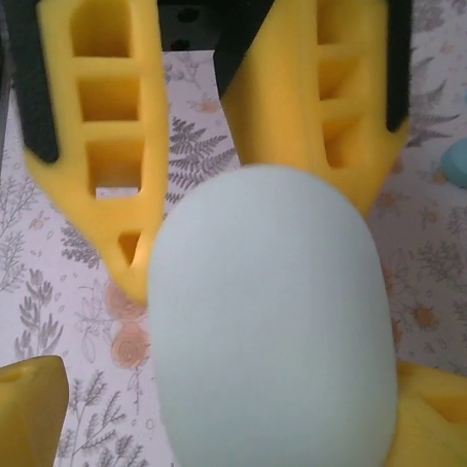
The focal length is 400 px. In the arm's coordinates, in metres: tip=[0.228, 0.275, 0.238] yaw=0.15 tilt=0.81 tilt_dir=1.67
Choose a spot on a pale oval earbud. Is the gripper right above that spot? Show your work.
Pale oval earbud: at (273, 353)
Going straight down, the gripper lands at: (202, 372)
Offset right in the picture ≈ 0.007 m
Offset up in the picture ≈ 0.002 m
Picture right, in the arm's axes = (cos(yaw), sin(yaw)) = (cos(0.15), sin(0.15)) = (0.989, 0.149)
Picture up, in the arm's axes = (-sin(yaw), cos(yaw)) = (-0.149, 0.989)
Move = offset right × picture right + offset up × picture up = 0.007 × (0.989, 0.149) + 0.002 × (-0.149, 0.989) = (0.007, 0.003) m
Target = tip + move = (0.228, 0.275) + (0.007, 0.003) = (0.235, 0.278) m
Distance to move = √(0.007² + 0.003²) = 0.008 m
Lined up (within 0.02 m)? 0.008 < 0.02, so yes
